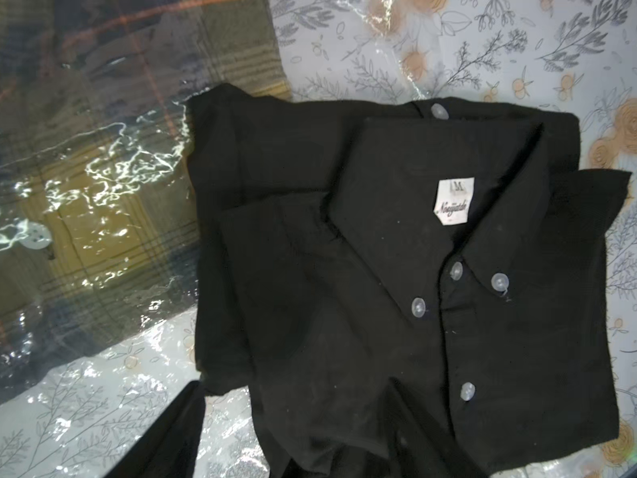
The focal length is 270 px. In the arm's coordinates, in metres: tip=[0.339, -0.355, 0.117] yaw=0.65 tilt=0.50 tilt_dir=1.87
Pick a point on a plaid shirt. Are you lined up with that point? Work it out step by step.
Plaid shirt: pixel (25, 208)
Spot straight below the gripper: (280, 363)
Error right in the image ≈ -0.111 m
Error up in the image ≈ 0.063 m
Image right, in the arm's axes = (cos(yaw), sin(yaw)) = (cos(0.65), sin(0.65)) = (0.796, 0.605)
Image up, in the arm's axes = (-sin(yaw), cos(yaw)) = (-0.605, 0.796)
Move = error right × image right + error up × image up = -0.111 × (0.796, 0.605) + 0.063 × (-0.605, 0.796) = (-0.126, -0.017) m
Target = tip + move = (0.339, -0.355) + (-0.126, -0.017) = (0.213, -0.372) m
Length of the move = √((-0.126)² + (-0.017)²) = 0.127 m
Lined up (within 0.02 m)? 0.127 ≥ 0.02, so no
